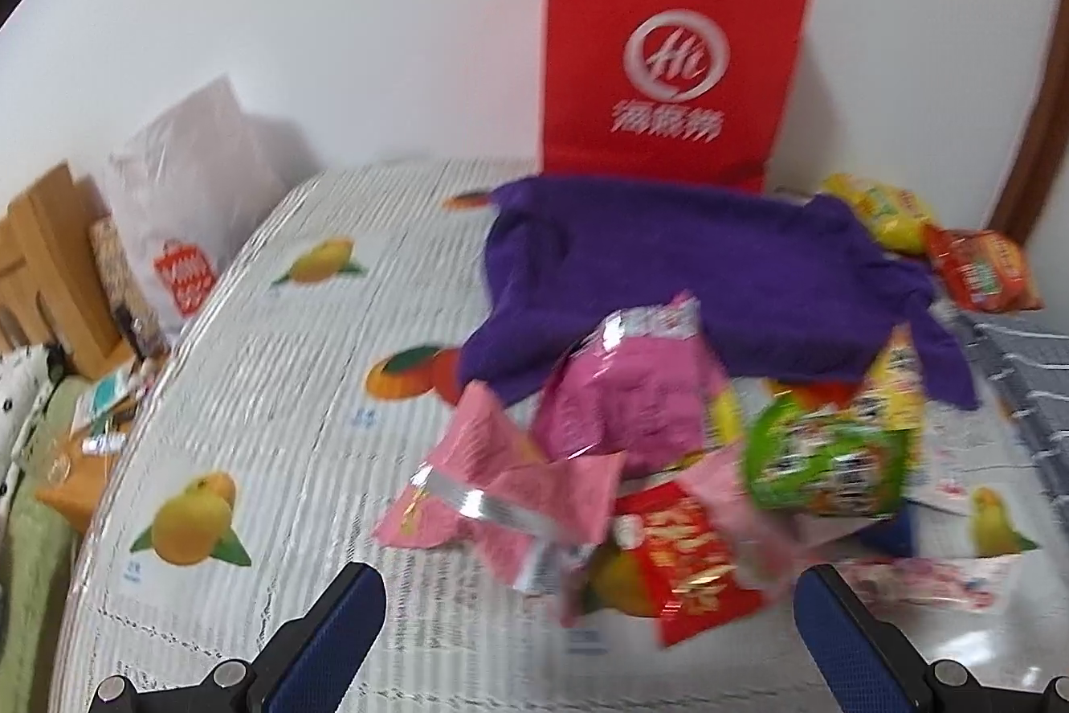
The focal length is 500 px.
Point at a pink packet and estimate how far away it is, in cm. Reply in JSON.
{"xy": [636, 389], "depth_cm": 23.1}
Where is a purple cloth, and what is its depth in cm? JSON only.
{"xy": [797, 291], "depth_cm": 37.0}
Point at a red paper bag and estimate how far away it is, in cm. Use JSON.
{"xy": [671, 41], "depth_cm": 31.4}
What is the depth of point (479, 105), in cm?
45.7
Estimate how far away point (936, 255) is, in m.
0.42
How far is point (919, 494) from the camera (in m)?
0.24
